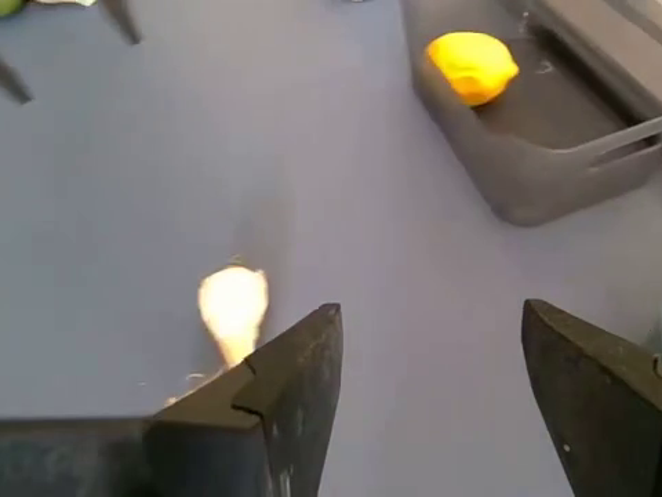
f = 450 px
What is the distance between the camera and the whitish garlic-like bulb at [233, 291] in cm? Reply in plain English.
The depth is 24.7 centimetres.
What's the distance from the claw tips to the yellow lemon at [472, 60] in cm? Reply in plain English.
Roughly 26.4 centimetres.
What distance lies between the grey basket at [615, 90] and the tips of the gripper in cm? Reply in plain English.
Around 30.6 centimetres, I'd say.
How much do the fingers need to go left or right to get in line with the whitish garlic-like bulb at [233, 291] in cm? Reply in plain English.
About 9.5 centimetres to the left, I think.
